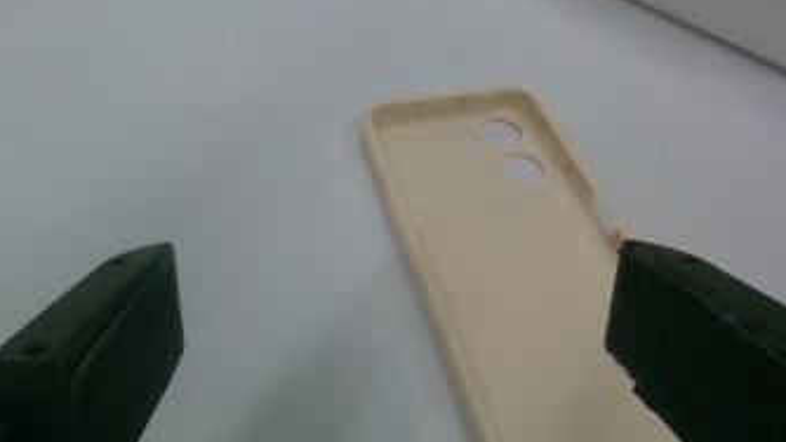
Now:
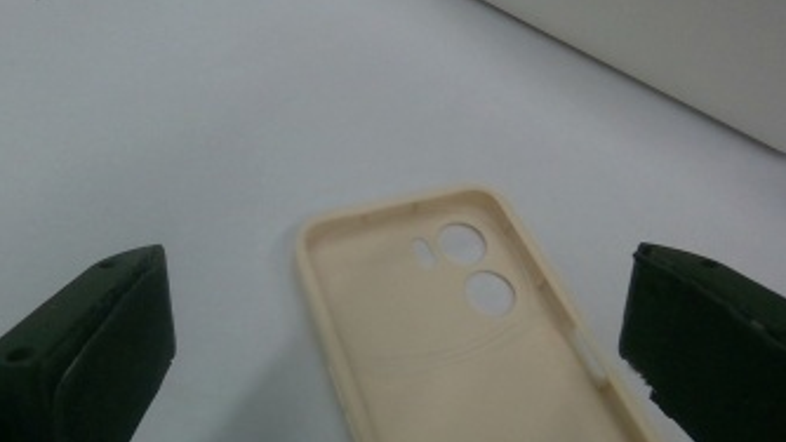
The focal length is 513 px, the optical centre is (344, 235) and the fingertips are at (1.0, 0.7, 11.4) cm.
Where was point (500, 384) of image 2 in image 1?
[525, 232]
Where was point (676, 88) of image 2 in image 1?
[706, 21]
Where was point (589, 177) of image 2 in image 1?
[619, 93]
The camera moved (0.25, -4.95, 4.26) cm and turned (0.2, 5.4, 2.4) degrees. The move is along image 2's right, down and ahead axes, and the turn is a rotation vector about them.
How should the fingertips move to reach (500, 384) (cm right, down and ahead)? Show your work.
In image 1: (525, 232)
Lens distortion: small
Corrected for the turn = (525, 232) rotated by (-0.2, -5.4, -2.4) degrees = (472, 227)
Disparity in y = 227 − 384 = -157 px
Pixels from centre = 227 − 235 = -8 px
Depth = (focal length × move down − pixels from centre × move ahead) ÷ disparity = (513 × (-4.95) − (-8) × 4.26) ÷ (-157) = (-2539.35 − (-34.08)) ÷ (-157) = -2505.27 ÷ (-157) = 16.0 cm
Right of the camera = (x − centre x) × depth ÷ focal length = (500 − 344) × 16.0 ÷ 513 = 4.9 cm
Down from the camera = (y − centre y) × depth ÷ focal length = (384 − 235) × 16.0 ÷ 513 = 4.6 cm
From the fingertips = (right, down, depth) − fingertips = (4.9, 4.6, 16.0) − (1.0, 0.7, 11.4) = (3.9, 3.9, 4.6) cm
Is that point where the fingertips would close? no
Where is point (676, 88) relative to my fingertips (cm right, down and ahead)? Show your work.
In image 1: (706, 21)
Lens distortion: small
Corrected for the turn = (706, 21) rotated by (-0.2, -5.4, -2.4) degrees = (629, 22)
Disparity in y = 22 − 88 = -66 px
Pixels from centre = 22 − 235 = -213 px
Depth = (focal length × move down − pixels from centre × move ahead) ÷ disparity = (513 × (-4.95) − (-213) × 4.26) ÷ (-66) = (-2539.35 − (-907.38)) ÷ (-66) = -1631.97 ÷ (-66) = 24.7 cm
Right of the camera ≈ 16.2 cm
Down from the camera ≈ -7.2 cm
From the fingertips = (right, down, depth) − fingertips = (16.2, -7.2, 24.7) − (1.0, 0.7, 11.4) = (15.2, -7.9, 13.3) cm
Is that point where the fingertips would close? no
